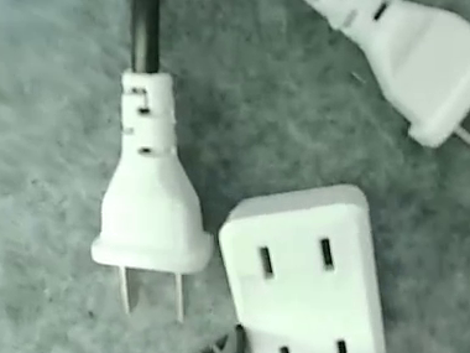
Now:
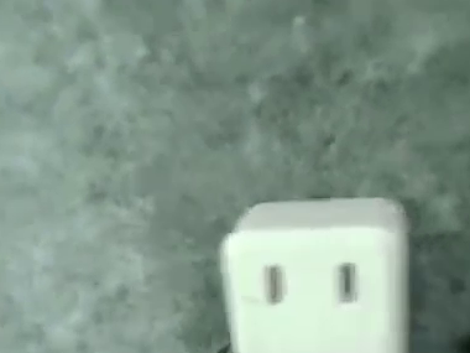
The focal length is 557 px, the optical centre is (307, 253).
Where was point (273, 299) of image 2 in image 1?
moved
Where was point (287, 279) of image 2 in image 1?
moved
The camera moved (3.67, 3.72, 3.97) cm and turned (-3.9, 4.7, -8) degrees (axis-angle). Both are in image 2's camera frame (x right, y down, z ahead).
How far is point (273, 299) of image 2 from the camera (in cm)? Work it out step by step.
Same point in image 1: it moved, so can't triangulate
Estimated depth ~ 9.4 cm
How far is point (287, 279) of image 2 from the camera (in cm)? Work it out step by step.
Same point in image 1: it moved, so can't triangulate
Estimated depth ~ 9.4 cm
